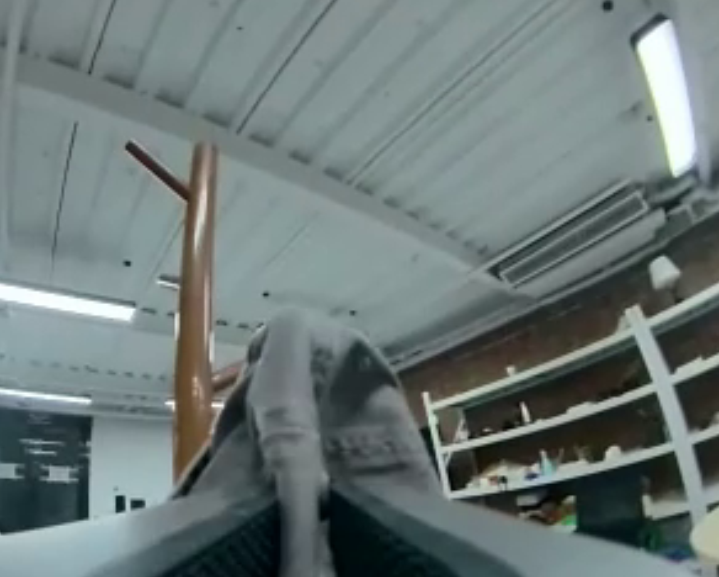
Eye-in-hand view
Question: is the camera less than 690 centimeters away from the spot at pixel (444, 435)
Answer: yep

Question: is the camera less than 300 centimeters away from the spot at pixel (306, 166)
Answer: yep

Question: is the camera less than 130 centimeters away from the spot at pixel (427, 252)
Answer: nope

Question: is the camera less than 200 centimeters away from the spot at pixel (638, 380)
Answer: nope

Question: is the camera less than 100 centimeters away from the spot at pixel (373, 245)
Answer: nope

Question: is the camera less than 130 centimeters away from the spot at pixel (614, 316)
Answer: nope

